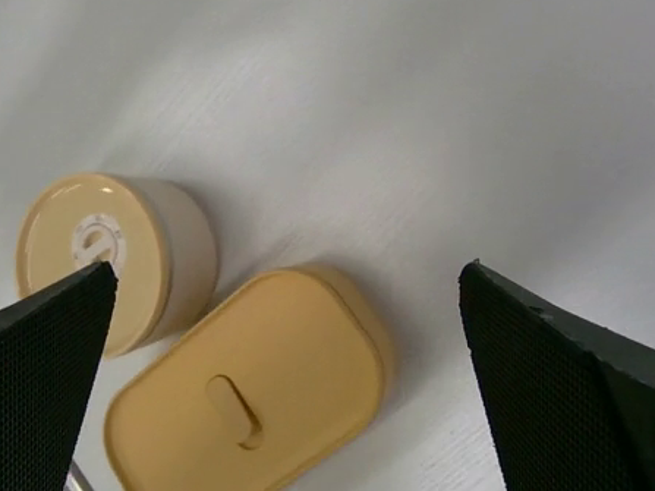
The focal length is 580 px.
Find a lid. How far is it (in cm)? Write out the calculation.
Location: (276, 380)
Endpoints: (197, 327), (299, 474)
Size in pixels = √((299 - 197)² + (474 - 327)²) = 179 px
Actual size ≈ 10.0 cm
Depth = focal length × actual size / size in pixels = 580 × 10.0 / 179 = 32.4 cm
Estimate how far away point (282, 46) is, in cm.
37.6
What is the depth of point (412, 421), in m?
0.341
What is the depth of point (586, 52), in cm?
30.8
